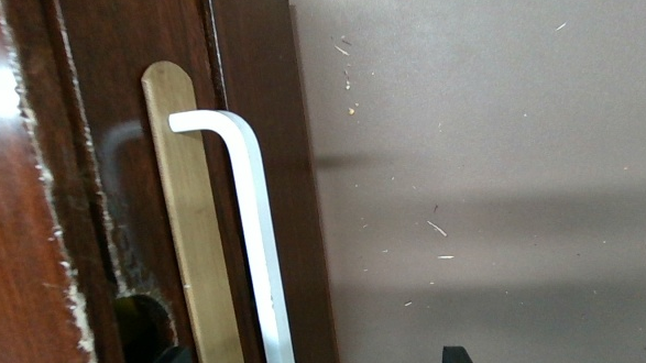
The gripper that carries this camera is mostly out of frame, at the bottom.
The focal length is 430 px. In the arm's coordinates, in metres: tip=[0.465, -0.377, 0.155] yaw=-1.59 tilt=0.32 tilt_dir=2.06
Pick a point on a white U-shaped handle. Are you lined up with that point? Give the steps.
White U-shaped handle: at (259, 251)
Going straight down, the gripper lands at: (391, 232)
Offset right in the image: about -0.026 m
Offset up in the image: about 0.040 m, ignoring height (the point only appears below the landing spot because of the viewpoint)
Image right, in the arm's axes = (cos(yaw), sin(yaw)) = (cos(-1.59), sin(-1.59)) = (-0.019, -1.000)
Image up, in the arm's axes = (-sin(yaw), cos(yaw)) = (1.000, -0.019)
Move = offset right * image right + offset up * image up = -0.026 * (-0.019, -1.000) + 0.040 * (1.000, -0.019) = (0.040, 0.025) m
Target = tip + move = (0.465, -0.377) + (0.040, 0.025) = (0.505, -0.352) m
Length of the move = sqrt(0.040^2 + 0.025^2) = 0.047 m
Lined up (within 0.02 m)? 0.047 >= 0.02, so no
